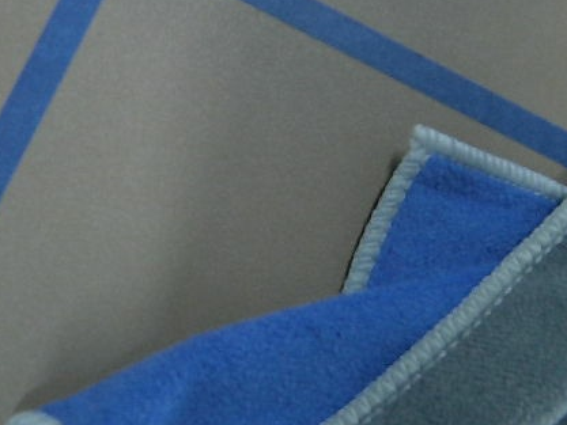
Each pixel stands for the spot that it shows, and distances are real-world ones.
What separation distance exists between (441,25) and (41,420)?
152 mm

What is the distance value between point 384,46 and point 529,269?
0.073 meters

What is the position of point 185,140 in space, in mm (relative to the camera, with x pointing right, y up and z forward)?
(-27, 20, 169)

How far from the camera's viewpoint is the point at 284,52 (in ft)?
0.578

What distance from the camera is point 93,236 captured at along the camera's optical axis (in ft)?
0.532

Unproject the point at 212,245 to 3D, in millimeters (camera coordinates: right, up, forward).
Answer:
(-19, -9, 170)

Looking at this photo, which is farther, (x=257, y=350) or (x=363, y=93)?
(x=363, y=93)

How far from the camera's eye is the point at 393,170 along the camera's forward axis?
0.600 ft

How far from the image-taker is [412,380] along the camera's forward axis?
163mm

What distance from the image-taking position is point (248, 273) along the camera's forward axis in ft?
0.563

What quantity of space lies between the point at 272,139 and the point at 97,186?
4.9 cm

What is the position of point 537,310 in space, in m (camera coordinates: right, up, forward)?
(0.066, -0.026, 0.171)

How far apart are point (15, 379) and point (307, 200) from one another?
91 millimetres

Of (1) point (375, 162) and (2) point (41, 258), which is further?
(1) point (375, 162)

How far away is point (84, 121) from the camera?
0.533 ft

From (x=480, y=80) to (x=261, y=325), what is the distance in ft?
0.319

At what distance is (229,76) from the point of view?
17.2cm

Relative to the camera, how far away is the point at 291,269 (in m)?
0.175

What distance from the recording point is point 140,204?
0.165m

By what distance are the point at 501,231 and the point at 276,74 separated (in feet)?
0.256
